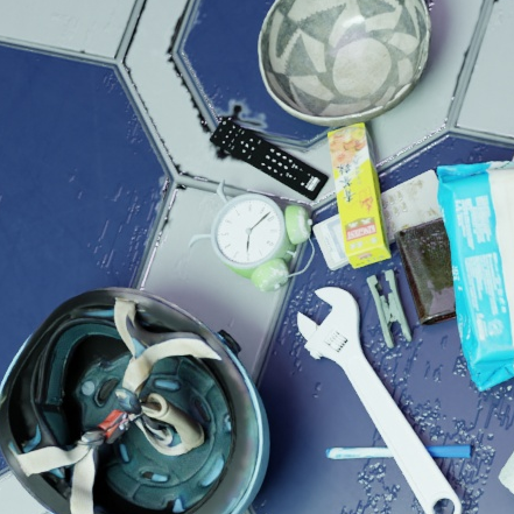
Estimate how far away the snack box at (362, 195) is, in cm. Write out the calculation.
Opposite edges: (346, 125), (368, 265)
Actual span ≈ 14.1 cm
Span in pixels = √((368 − 346)² + (265 − 125)²) = 142 px
Focal length ≈ 1070 px
Depth = focal length × actual span ÷ span in pixels = 1070 × 14.1 ÷ 142 = 106.2 cm
